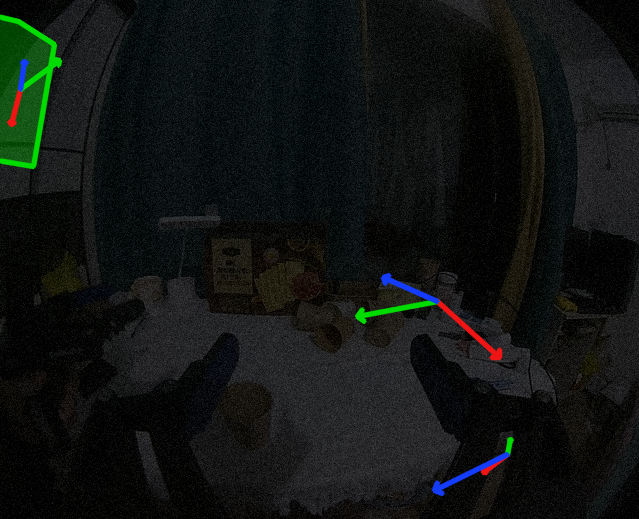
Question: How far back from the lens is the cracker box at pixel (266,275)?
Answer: 63.0 centimetres

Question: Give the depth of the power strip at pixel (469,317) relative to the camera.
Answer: 59.8 centimetres

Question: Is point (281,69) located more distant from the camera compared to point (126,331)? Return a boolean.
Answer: true

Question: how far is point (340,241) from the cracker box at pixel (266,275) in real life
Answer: 24.4 centimetres

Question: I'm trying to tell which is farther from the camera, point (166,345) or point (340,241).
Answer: point (340,241)

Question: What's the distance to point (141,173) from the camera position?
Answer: 57.0 centimetres

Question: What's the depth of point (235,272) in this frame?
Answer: 61.8 centimetres

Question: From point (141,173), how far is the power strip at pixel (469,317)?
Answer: 107.9 centimetres

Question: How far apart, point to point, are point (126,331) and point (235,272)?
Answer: 34.8 centimetres

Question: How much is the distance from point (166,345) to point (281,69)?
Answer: 81.1 centimetres

